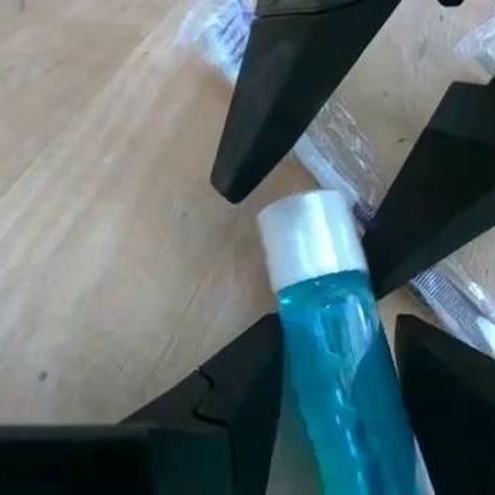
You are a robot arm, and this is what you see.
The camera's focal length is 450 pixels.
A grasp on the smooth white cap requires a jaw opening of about 0.021 m.
